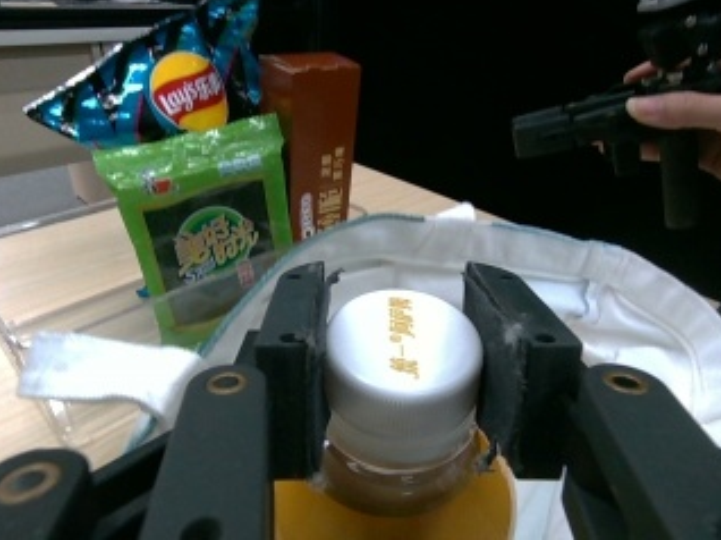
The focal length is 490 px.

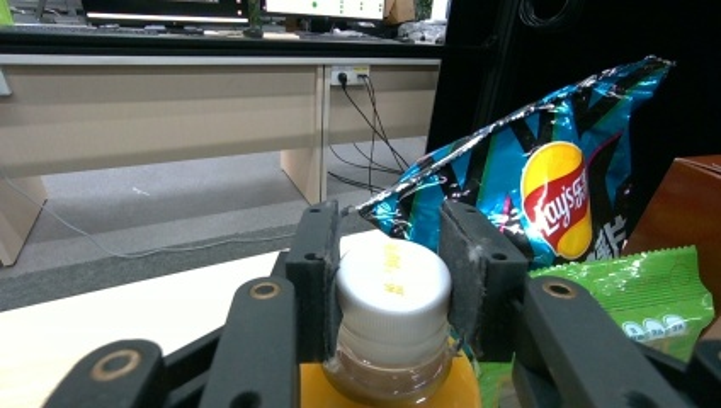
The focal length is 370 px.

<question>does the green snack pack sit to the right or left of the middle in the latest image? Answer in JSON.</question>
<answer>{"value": "right"}</answer>
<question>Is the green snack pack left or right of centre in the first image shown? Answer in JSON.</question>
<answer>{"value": "left"}</answer>
